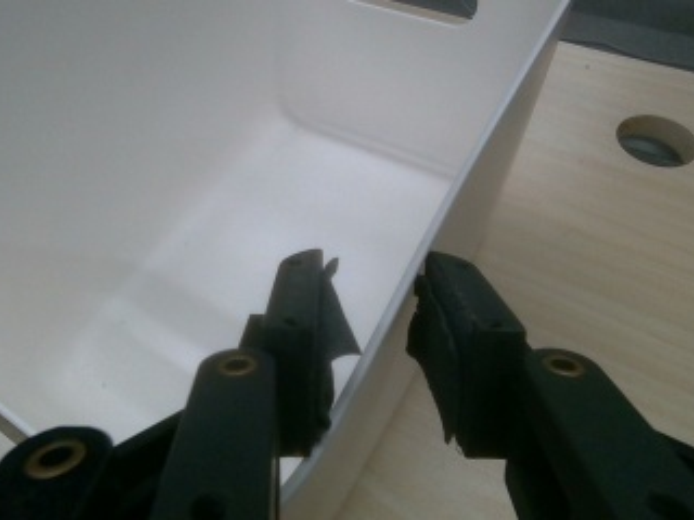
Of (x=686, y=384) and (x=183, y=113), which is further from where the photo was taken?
(x=183, y=113)

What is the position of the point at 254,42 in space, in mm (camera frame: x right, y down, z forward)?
(-57, -135, 289)

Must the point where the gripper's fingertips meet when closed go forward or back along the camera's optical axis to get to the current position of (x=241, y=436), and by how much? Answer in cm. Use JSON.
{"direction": "back", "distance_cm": 5.7}

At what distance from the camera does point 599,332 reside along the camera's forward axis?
0.245m

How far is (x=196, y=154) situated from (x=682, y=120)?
0.323 m

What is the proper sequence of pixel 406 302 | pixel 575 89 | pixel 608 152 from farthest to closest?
pixel 575 89
pixel 608 152
pixel 406 302

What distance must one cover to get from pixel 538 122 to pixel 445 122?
3.56 inches

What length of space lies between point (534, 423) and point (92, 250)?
0.806 feet

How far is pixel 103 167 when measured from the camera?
24.3cm

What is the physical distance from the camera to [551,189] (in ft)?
0.973

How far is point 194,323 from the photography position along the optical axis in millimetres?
247

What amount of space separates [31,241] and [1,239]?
0.013 m

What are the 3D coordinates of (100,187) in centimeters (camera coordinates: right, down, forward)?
(-13.0, -3.8, 24.4)

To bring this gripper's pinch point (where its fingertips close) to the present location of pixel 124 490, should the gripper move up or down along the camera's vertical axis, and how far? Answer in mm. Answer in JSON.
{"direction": "down", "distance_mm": 23}

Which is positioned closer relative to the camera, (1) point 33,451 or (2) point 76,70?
(1) point 33,451

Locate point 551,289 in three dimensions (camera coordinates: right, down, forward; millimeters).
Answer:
(111, 16, 259)

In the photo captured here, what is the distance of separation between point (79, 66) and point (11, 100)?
35mm

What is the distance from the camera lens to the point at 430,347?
3.47 inches

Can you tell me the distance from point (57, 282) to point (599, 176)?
0.321 m

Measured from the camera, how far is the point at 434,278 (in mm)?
92

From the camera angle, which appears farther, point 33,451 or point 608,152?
point 608,152

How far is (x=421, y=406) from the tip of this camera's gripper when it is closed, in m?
0.133

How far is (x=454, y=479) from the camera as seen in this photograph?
0.208 m

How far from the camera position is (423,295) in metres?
0.093

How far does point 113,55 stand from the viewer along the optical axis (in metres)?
0.229

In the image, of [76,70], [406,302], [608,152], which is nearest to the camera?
[406,302]

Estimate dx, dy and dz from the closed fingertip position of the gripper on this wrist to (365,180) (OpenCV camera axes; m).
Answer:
(0.006, -0.056, 0.184)
